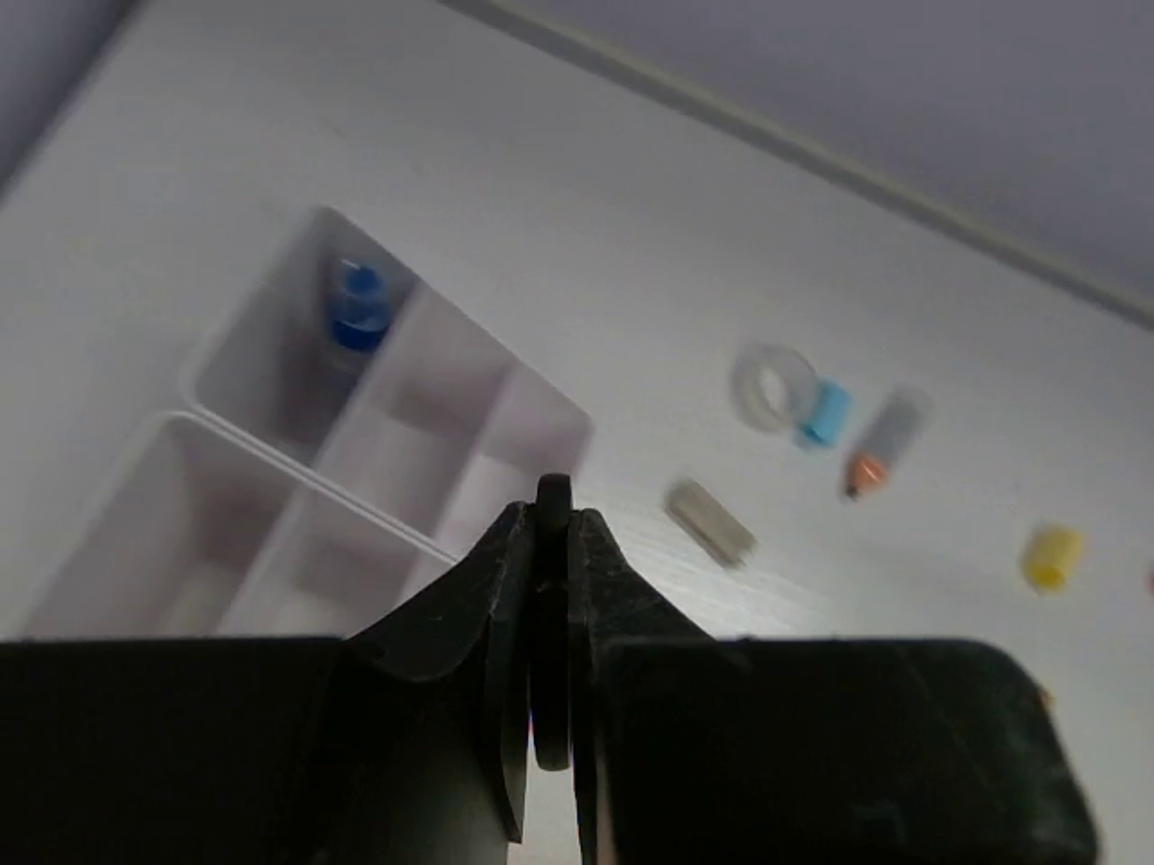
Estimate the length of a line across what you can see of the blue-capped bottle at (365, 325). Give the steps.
Physical span ≈ 2.3 cm
Edge pixels: (329, 324), (388, 327)
Span in the image = √((388 − 329)² + (327 − 324)²) = 59 px
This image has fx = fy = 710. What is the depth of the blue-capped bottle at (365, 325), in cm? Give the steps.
Distance = focal length × physical span / span in the image = 710 × 2.3 / 59 = 27.7 cm
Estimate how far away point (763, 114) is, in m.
0.55
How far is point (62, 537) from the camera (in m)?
0.32
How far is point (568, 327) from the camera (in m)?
0.43
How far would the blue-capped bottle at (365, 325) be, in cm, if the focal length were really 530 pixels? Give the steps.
Distance = focal length × physical span / span in the image = 530 × 2.3 / 59 = 20.7 cm
